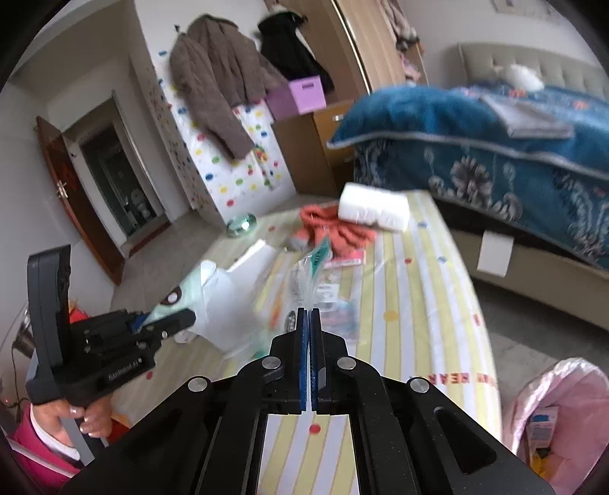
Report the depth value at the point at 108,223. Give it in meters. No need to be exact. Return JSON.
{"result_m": 2.56}

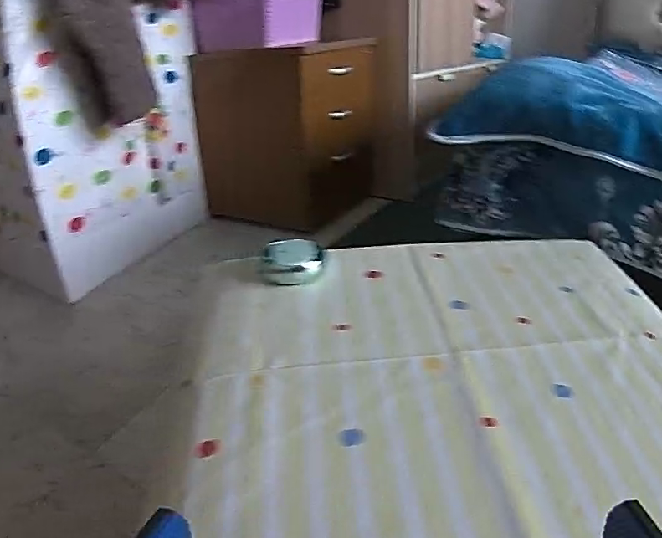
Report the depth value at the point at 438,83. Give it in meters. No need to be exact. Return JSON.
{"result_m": 1.80}

